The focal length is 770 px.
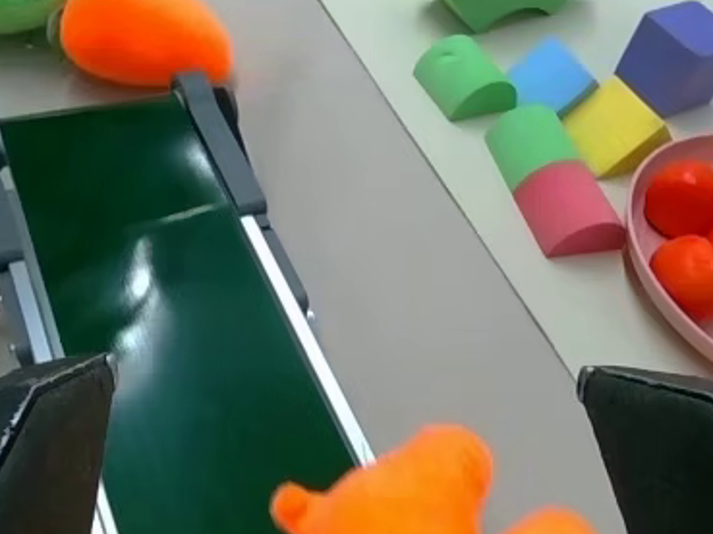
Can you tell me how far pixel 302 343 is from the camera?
28.7 centimetres

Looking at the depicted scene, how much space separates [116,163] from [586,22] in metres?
0.399

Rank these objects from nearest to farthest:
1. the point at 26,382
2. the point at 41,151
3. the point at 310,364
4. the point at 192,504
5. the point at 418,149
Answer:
the point at 26,382 < the point at 192,504 < the point at 310,364 < the point at 41,151 < the point at 418,149

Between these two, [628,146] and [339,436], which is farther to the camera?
[628,146]

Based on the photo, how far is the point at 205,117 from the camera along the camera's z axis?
353 millimetres

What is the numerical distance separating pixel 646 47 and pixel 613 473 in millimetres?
469

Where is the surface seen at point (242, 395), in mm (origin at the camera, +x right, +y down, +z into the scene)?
(-40, 45, 263)

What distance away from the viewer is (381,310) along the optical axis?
14.72 inches

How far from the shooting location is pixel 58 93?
0.431 meters

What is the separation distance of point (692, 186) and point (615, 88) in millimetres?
89

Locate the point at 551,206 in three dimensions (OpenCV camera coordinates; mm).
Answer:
(103, -32, 421)

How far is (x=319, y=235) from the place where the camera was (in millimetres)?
399

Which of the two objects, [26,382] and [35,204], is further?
[35,204]

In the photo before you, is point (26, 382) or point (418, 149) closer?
point (26, 382)

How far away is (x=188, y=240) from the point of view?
1.006ft

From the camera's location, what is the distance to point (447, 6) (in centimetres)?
56.4

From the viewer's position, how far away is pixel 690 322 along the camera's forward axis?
384 millimetres

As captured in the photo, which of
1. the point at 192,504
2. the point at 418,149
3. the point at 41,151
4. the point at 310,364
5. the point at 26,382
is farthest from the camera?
the point at 418,149

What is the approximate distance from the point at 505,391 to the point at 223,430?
0.155 metres

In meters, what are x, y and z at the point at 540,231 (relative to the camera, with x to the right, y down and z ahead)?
(0.098, -0.019, 0.423)

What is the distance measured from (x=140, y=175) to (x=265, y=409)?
125 millimetres

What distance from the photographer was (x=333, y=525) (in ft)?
0.730

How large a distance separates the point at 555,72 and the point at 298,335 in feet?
0.944
